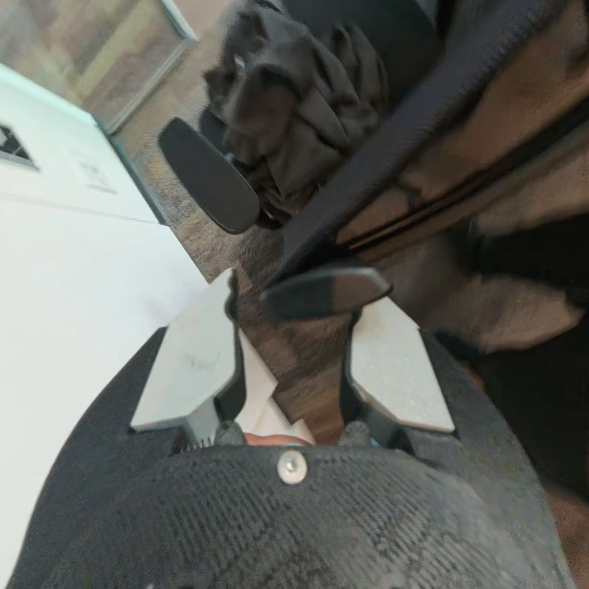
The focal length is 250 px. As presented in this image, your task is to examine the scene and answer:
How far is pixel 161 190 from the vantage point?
1157 mm

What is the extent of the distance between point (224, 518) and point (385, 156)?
0.274 feet

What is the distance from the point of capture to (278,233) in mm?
1084

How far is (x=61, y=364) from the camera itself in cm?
51.6

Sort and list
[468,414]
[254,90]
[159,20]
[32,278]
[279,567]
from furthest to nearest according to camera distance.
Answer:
[159,20] > [32,278] > [254,90] > [468,414] > [279,567]

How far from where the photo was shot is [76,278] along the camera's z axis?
649mm

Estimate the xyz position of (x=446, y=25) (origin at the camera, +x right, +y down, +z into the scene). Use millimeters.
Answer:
(293, -519, 477)

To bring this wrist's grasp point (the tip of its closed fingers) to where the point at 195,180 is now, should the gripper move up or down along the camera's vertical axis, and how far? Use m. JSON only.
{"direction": "up", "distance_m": 0.198}

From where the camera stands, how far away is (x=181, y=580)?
0.123 feet

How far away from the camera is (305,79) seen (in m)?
0.411

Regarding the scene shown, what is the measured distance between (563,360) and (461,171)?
0.539 meters

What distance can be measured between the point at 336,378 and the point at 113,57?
5.743 ft

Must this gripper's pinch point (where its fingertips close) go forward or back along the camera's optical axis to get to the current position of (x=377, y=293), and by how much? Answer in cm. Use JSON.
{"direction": "back", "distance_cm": 7.3}

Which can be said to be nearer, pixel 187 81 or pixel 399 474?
pixel 399 474

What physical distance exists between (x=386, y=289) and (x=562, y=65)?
0.338 ft

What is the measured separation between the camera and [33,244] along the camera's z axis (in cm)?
60.2

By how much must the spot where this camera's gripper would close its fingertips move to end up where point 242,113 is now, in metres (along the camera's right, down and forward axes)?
(-0.087, -0.289, 0.263)

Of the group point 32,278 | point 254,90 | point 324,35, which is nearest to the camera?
point 254,90

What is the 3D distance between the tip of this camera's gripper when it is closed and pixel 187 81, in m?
1.347

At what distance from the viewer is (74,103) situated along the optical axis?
1.170m

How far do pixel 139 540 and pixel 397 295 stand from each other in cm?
108.3

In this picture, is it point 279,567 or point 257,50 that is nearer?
point 279,567

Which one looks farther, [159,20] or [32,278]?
[159,20]

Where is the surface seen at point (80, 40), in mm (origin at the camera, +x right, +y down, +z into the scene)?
(-966, -1146, 1116)

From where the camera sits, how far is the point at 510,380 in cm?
50.8

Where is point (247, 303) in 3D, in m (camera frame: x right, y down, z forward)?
(-0.221, 0.041, 1.160)

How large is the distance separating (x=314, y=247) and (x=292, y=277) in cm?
15.2
